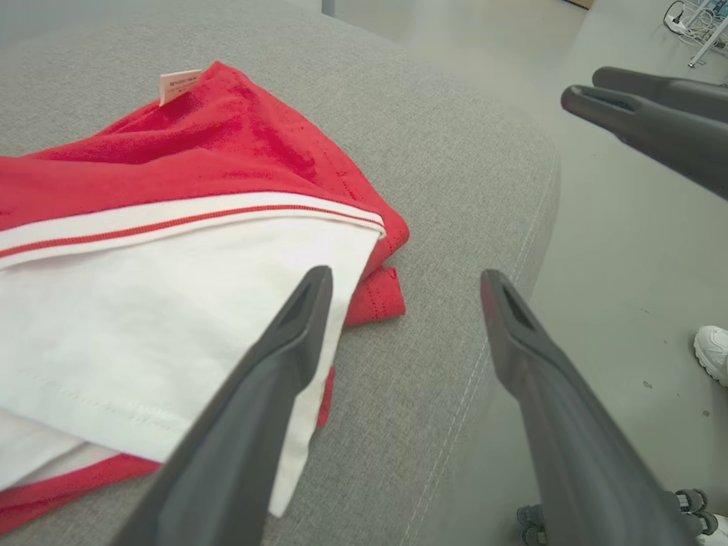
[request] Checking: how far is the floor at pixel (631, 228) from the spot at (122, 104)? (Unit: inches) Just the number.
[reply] 41.6
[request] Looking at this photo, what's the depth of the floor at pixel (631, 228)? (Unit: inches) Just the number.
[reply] 34.9
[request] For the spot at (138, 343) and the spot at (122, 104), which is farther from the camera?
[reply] spot at (122, 104)
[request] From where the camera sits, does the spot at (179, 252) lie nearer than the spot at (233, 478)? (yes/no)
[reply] no
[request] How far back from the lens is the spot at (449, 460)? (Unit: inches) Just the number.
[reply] 8.1
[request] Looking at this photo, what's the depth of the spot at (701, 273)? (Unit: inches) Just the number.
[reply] 32.1
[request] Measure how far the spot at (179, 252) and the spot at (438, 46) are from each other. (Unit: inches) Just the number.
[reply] 60.2
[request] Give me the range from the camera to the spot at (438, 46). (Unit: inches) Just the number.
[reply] 54.0
